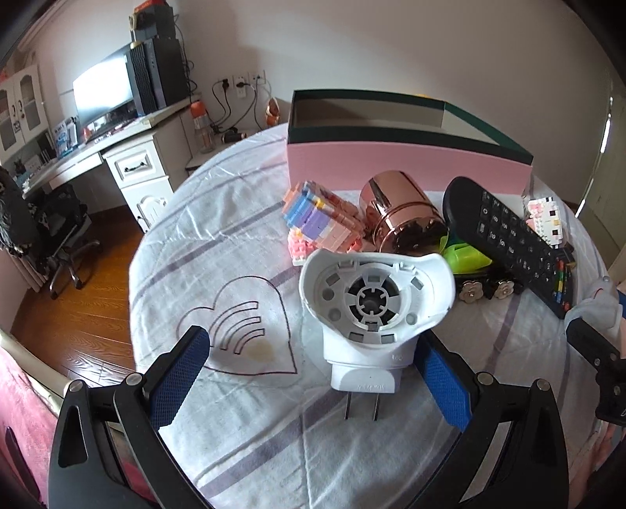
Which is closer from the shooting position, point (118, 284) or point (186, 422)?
point (186, 422)

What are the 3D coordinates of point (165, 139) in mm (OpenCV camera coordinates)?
(-566, -472, 757)

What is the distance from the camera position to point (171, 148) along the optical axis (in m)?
0.810

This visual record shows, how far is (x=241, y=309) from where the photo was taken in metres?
0.124

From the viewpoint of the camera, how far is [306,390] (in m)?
0.094

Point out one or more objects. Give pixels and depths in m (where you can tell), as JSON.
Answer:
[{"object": "black remote", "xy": [508, 239], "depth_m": 0.108}, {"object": "rose-gold cup", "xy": [403, 215], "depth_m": 0.120}, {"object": "pastel brick model", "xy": [321, 219], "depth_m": 0.121}, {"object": "monitor", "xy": [105, 94]}, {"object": "round table", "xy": [234, 242], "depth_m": 0.161}]

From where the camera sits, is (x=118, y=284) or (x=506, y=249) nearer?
(x=506, y=249)

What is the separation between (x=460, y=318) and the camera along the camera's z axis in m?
0.112

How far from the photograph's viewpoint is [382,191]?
0.137 m

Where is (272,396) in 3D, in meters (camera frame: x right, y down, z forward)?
(-0.015, 0.061, 0.092)

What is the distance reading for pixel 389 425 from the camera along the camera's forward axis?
7.9 centimetres

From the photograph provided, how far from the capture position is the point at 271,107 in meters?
1.024

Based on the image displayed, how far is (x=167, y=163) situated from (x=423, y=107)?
907mm

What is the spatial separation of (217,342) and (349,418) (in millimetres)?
73

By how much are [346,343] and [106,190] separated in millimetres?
2119

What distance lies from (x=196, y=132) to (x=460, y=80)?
1.480m

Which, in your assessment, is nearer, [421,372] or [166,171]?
[421,372]

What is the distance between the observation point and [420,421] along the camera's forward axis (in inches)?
3.06
